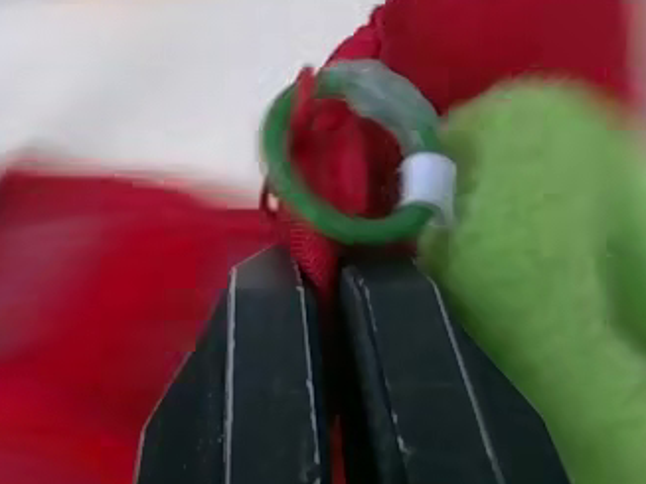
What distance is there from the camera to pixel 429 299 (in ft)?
0.259

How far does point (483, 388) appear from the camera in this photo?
0.068 m

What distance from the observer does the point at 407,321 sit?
7.5 centimetres

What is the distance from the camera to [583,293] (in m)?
0.090

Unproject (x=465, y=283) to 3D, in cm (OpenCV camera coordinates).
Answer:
(1.5, 0.4, 8.8)

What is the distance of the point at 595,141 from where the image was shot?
0.100 m

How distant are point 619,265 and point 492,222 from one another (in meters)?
0.018

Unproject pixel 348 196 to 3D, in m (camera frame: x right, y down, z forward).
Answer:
(0.003, -0.005, 0.092)

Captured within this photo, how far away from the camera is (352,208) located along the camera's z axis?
91 millimetres

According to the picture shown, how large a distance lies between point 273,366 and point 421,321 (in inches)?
0.62

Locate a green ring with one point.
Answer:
(358, 157)

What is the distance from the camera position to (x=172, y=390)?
68 mm

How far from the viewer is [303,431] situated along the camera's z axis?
0.062 m

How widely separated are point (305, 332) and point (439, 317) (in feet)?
0.044
